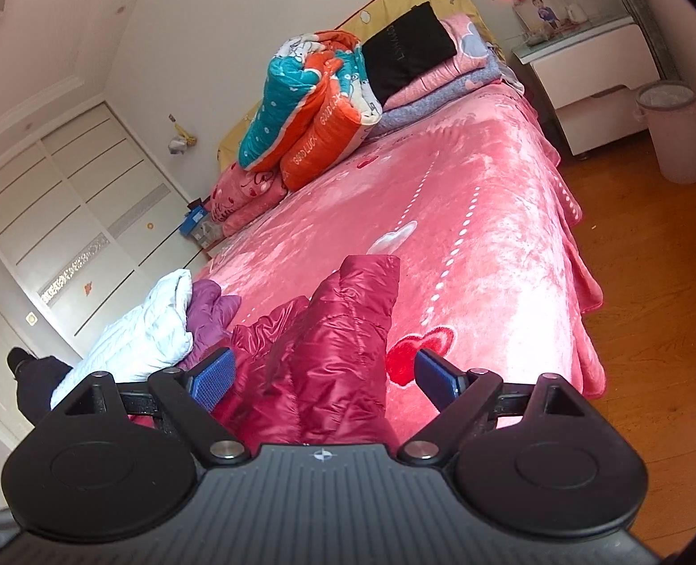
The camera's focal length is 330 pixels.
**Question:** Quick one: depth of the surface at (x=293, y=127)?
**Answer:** Approx. 110.3 cm

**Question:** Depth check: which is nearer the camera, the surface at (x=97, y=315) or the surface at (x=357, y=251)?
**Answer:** The surface at (x=357, y=251)

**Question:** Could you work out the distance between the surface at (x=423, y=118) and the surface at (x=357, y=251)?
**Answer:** Approx. 78.9 cm

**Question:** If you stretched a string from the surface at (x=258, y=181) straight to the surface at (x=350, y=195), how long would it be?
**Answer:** Approx. 80.1 cm

